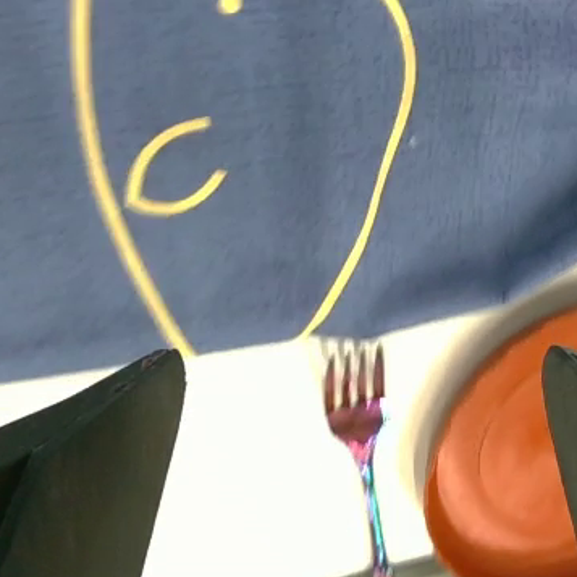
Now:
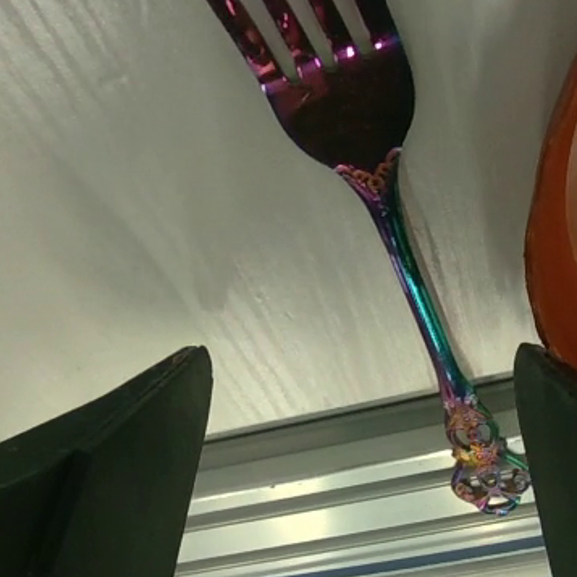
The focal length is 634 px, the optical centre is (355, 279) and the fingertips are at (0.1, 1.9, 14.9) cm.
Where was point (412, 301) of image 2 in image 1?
[369, 512]
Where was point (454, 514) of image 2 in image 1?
out of view
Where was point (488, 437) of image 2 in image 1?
out of view
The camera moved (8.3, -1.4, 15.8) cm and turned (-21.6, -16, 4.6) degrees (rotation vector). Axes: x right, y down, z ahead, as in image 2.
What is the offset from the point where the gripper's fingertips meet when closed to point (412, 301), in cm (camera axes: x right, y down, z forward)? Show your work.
Same point in image 1: (369, 512)
Lens distortion: small
Without the rotation = (369, 512) rotated by (21.6, 16, -4.6) degrees = (556, 258)
Shift in x = 556 − 412 = 144 px
Pixels from centre = 556 − 355 = 201 px
Depth = (focal length × move right − pixels from centre × move ahead) ÷ shift = (634 × 8.3 − 201 × 15.8) ÷ 144 = (5262.2 − 3175.8) ÷ 144 = 2086.4 ÷ 144 = 14.5 cm
Right of the camera = (x − centre x) × depth ÷ focal length = (412 − 355) × 14.5 ÷ 634 = 1.3 cm
Down from the camera = (y − centre y) × depth ÷ focal length = (301 − 279) × 14.5 ÷ 634 = 0.5 cm
Offset = (right, down, depth) − fingertips = (1.3, 0.5, 14.5) − (0.1, 1.9, 14.9) = (1.2, -1.4, -0.4) cm
Would the fingertips close on that exact spot? maybe
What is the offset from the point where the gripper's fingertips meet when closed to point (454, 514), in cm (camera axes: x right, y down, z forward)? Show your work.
Same point in image 1: out of view, so can't triangulate
Depth by eye ≈ 21.8 cm
Right of the camera = (x − centre x) × depth ÷ focal length = (454 − 355) × 21.8 ÷ 634 = 3.4 cm
Down from the camera = (y − centre y) × depth ÷ focal length = (514 − 279) × 21.8 ÷ 634 = 8.1 cm
Offset = (right, down, depth) − fingertips = (3.4, 8.1, 21.8) − (0.1, 1.9, 14.9) = (3.3, 6.2, 6.9) cm
Would the fingertips close on that exact spot? no
